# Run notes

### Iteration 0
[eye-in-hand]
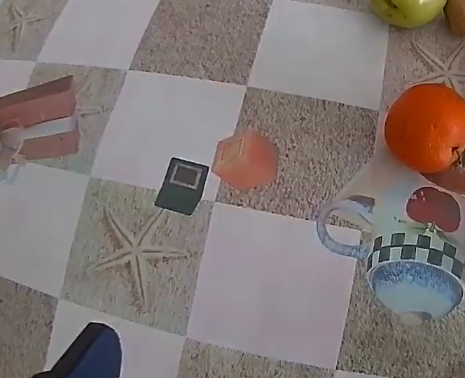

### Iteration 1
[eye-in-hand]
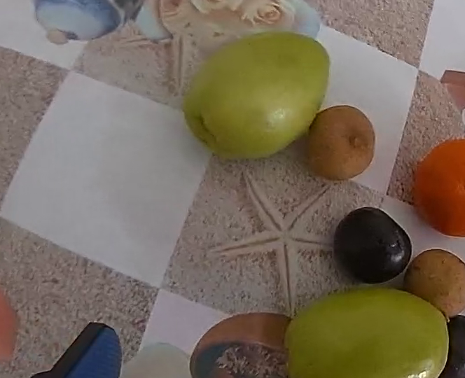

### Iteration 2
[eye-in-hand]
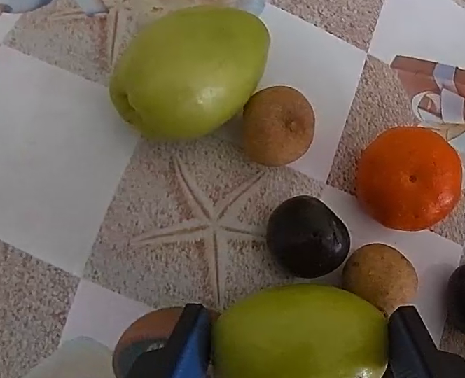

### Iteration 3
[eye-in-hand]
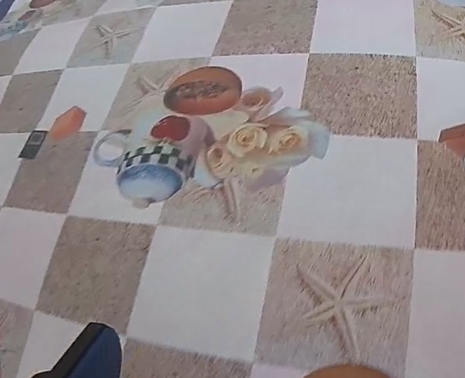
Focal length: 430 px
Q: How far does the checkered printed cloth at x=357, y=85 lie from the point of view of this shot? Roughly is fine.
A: 0.24 m
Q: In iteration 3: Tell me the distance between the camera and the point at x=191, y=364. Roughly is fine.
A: 0.19 m
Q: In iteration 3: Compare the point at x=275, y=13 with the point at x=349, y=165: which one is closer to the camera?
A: the point at x=349, y=165
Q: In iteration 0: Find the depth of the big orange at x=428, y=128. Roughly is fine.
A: 0.16 m
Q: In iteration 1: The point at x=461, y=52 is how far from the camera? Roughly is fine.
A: 0.18 m
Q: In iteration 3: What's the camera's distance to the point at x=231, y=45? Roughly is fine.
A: 0.28 m
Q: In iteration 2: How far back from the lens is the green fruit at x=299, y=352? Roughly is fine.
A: 0.10 m
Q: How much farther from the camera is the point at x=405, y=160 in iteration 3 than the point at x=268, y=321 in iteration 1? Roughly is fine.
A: 0.06 m
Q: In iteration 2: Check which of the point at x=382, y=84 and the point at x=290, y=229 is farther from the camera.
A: the point at x=382, y=84
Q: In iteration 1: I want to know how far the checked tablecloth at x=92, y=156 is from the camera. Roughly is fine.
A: 0.15 m
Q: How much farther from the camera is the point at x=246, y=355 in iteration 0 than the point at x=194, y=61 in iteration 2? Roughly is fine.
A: 0.06 m
